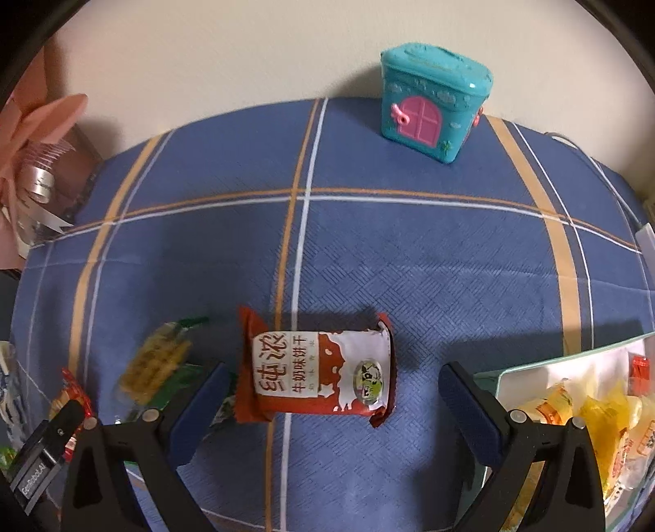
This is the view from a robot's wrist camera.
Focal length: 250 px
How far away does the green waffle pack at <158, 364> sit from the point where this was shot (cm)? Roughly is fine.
10
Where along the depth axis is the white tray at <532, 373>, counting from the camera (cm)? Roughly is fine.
11
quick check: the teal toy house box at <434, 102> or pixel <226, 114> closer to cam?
teal toy house box at <434, 102>
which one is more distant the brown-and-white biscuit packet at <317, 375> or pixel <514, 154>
pixel <514, 154>
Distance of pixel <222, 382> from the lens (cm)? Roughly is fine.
9
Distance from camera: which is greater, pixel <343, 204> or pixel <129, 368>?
pixel <343, 204>
